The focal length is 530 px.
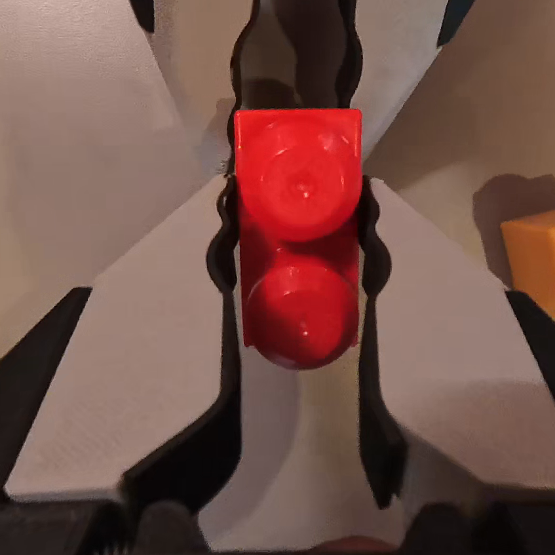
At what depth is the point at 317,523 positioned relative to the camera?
0.216 meters

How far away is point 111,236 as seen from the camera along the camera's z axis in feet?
0.652

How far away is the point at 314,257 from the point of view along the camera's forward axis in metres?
0.126

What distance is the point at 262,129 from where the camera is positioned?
0.391 ft

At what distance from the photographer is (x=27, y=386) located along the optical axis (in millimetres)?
78
